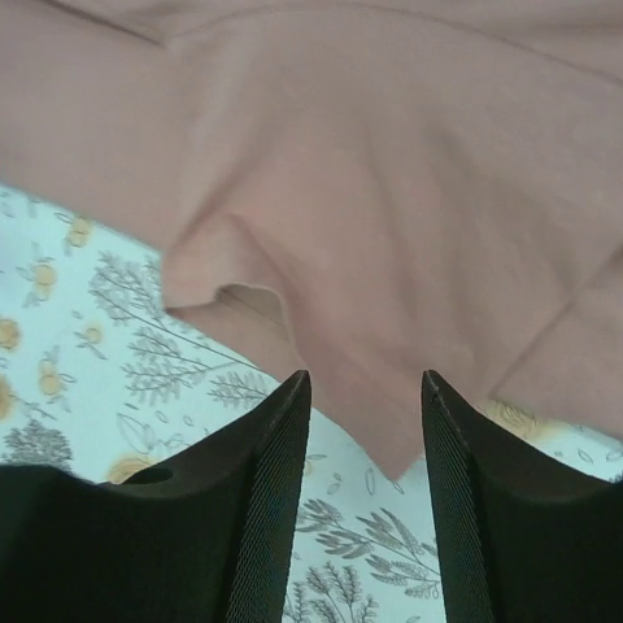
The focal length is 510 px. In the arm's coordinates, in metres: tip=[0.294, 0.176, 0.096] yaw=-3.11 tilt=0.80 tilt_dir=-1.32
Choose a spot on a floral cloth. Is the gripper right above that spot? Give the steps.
Floral cloth: pixel (78, 379)
Spot straight below the gripper: (408, 342)
Offset right in the image: about -0.181 m
Offset up in the image: about -0.026 m
Image right, in the arm's axes = (cos(yaw), sin(yaw)) = (cos(-3.11), sin(-3.11)) = (-1.000, -0.032)
Image up, in the arm's axes = (-sin(yaw), cos(yaw)) = (0.032, -1.000)
Move = offset right * image right + offset up * image up = -0.181 * (-1.000, -0.032) + (-0.026) * (0.032, -1.000) = (0.180, 0.032) m
Target = tip + move = (0.294, 0.176) + (0.180, 0.032) = (0.474, 0.208) m
Distance to move = sqrt(0.180^2 + 0.032^2) = 0.183 m
Lined up (within 0.02 m)? 0.183 >= 0.02, so no
